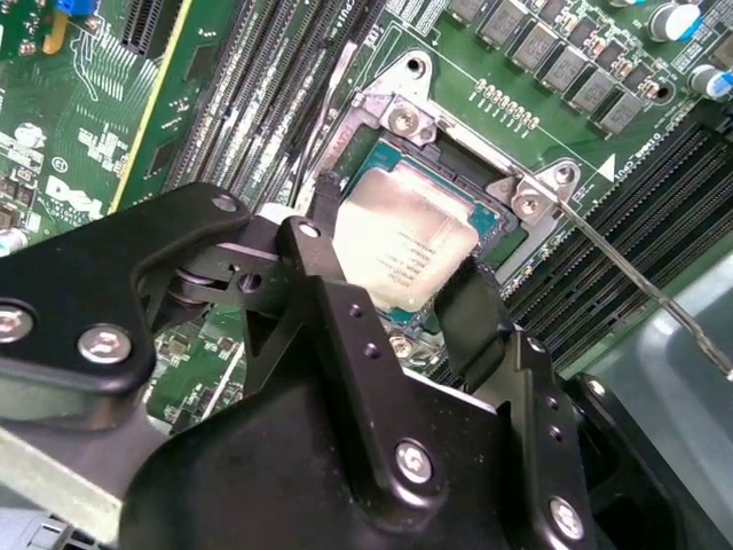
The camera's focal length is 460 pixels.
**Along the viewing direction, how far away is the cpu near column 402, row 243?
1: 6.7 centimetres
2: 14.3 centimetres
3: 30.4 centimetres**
2

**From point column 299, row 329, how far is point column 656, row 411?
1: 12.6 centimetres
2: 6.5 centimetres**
1

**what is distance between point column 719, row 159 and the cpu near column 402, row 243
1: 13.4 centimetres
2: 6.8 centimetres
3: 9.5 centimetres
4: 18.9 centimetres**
3

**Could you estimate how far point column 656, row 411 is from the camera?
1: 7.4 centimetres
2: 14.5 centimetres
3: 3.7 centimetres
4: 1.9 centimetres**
2

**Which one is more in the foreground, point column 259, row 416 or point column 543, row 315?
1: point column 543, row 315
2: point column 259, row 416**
2

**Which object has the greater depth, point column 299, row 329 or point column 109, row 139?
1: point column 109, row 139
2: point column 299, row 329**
1

